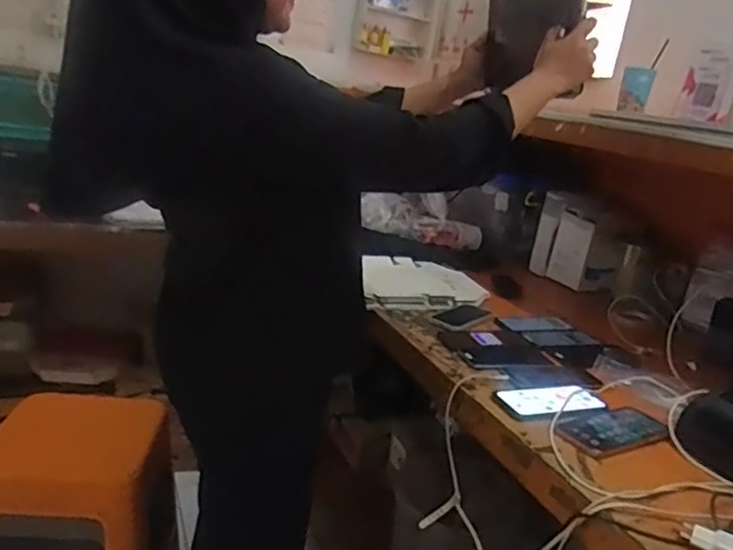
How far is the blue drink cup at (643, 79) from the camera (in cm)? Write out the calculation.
Opposite edges: (666, 38), (638, 112)
Physical size across the view ≈ 18.2 cm
Apparent size = √((666 - 638)² + (112 - 38)²) = 79 px
Focal length ≈ 620 px
Depth = focal length × physical size / apparent size = 620 × 18.2 / 79 = 142.8 cm
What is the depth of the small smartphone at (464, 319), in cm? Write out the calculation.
Opposite edges: (436, 324), (487, 310)
Physical size across the view ≈ 11.0 cm
Apparent size = √((487 - 436)² + (324 - 310)²) = 53 px
Depth = focal length × physical size / apparent size = 620 × 11.0 / 53 = 128.7 cm
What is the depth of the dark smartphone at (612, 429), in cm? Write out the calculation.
Opposite edges: (556, 428), (668, 437)
Physical size across the view ≈ 16.2 cm
Apparent size = √((668 - 556)² + (437 - 428)²) = 112 px
Depth = focal length × physical size / apparent size = 620 × 16.2 / 112 = 89.7 cm
